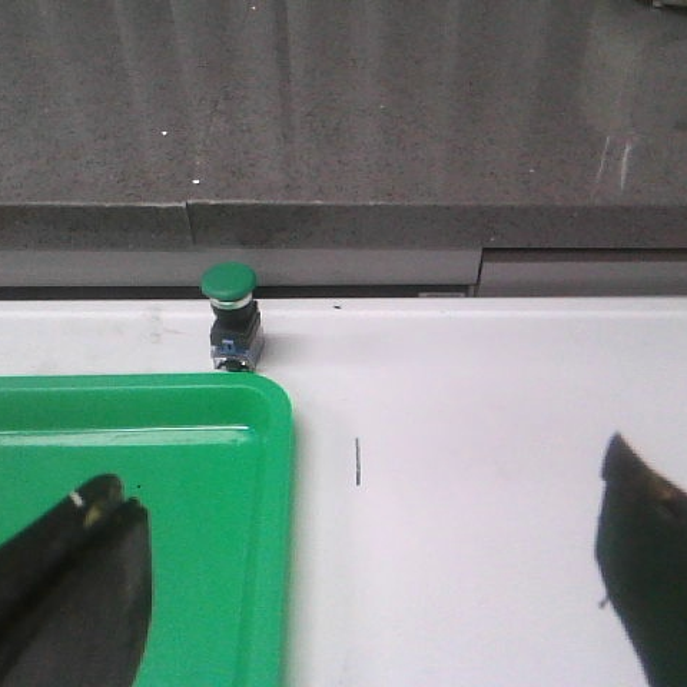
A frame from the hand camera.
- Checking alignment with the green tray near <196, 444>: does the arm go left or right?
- left
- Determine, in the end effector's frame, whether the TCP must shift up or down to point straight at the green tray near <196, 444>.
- down
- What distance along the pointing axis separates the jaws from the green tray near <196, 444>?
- approx. 12.2 inches
